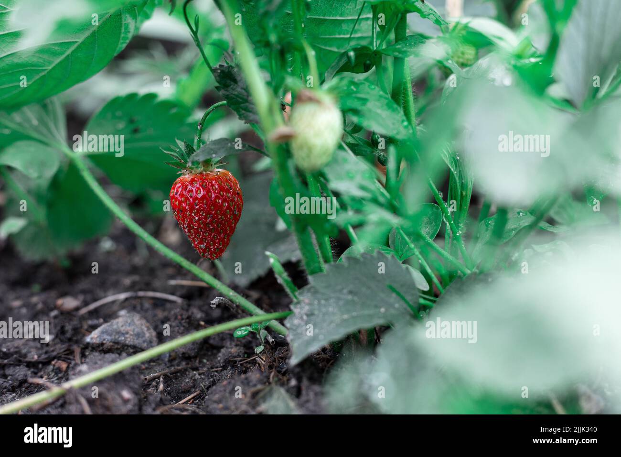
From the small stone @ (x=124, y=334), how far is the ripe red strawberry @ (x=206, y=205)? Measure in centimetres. about 6.5 cm
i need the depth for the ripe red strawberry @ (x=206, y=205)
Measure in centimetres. about 25.8 cm
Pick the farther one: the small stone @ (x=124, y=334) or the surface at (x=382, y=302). the small stone @ (x=124, y=334)
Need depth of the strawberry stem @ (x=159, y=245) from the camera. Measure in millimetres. about 281 mm
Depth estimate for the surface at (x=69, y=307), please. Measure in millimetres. about 336 mm
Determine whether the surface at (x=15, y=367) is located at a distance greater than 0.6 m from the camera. no
